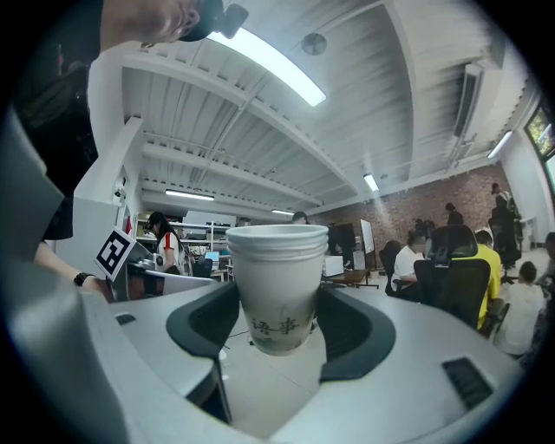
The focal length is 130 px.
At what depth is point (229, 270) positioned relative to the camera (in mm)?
3428

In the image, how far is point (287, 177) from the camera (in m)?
3.247

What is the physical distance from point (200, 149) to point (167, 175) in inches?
54.84

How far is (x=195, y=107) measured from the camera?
4.002 ft

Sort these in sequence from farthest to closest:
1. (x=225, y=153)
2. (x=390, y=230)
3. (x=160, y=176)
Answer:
(x=390, y=230), (x=160, y=176), (x=225, y=153)

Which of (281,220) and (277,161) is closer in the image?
(277,161)

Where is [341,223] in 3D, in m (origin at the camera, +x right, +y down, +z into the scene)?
(2.352, 0.217, 4.503)

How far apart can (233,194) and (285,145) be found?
2.514m

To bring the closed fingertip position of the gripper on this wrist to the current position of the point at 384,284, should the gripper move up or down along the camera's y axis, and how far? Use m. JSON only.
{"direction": "down", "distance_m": 1.628}

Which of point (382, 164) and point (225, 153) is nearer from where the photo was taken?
point (225, 153)

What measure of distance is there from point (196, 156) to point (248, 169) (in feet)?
3.707

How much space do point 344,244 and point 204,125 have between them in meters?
4.240

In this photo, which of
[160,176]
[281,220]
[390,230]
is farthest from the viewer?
[281,220]

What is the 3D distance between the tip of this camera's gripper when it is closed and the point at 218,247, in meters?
4.321

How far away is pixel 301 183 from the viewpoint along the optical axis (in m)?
3.589

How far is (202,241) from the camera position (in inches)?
123.80

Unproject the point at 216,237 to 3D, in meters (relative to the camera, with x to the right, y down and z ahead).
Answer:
(-1.966, 0.639, 3.953)

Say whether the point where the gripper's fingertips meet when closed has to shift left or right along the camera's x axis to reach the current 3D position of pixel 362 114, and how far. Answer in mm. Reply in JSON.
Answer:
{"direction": "right", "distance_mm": 1273}

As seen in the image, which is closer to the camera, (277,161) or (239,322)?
(239,322)

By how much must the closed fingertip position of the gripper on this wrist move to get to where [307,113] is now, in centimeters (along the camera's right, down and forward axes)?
(42.7, -150.9, 140.2)

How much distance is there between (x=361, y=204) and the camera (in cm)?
401.8

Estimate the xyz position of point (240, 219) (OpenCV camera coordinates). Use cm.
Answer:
(-125.0, 8.2, 434.2)

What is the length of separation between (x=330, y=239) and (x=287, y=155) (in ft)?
9.166

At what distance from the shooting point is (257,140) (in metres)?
2.009

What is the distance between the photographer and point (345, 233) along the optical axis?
11.780ft

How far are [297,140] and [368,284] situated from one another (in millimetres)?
3457

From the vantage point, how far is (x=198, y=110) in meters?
1.281
